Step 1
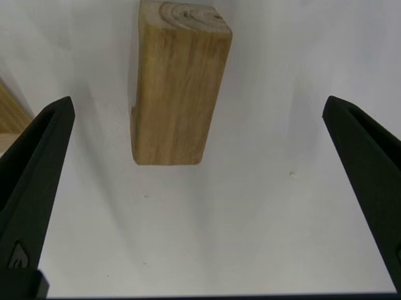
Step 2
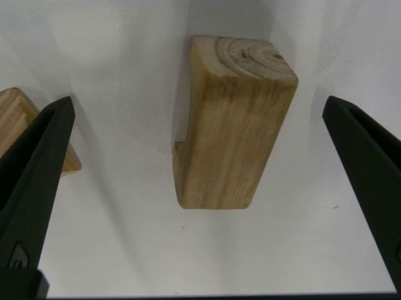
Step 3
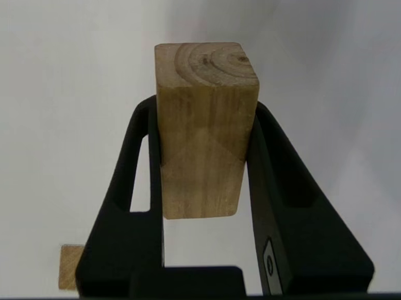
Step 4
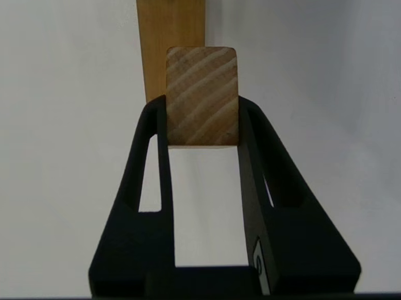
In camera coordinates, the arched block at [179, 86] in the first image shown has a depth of 4.7 inches.
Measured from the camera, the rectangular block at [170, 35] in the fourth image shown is 5.8 inches away.
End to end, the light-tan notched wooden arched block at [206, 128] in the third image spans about 2.5 inches.
